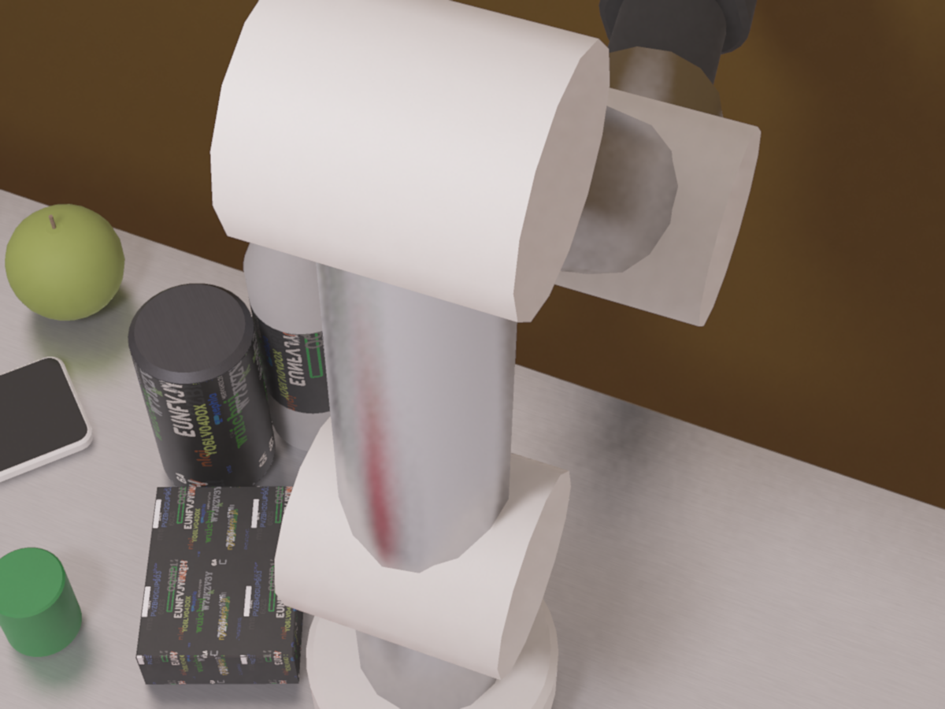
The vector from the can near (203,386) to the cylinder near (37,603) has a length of 141 millimeters.
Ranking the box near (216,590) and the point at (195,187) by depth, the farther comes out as the point at (195,187).
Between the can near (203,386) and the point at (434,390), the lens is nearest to the point at (434,390).
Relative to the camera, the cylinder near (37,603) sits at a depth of 884 millimeters.
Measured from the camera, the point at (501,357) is 651 millimeters away.
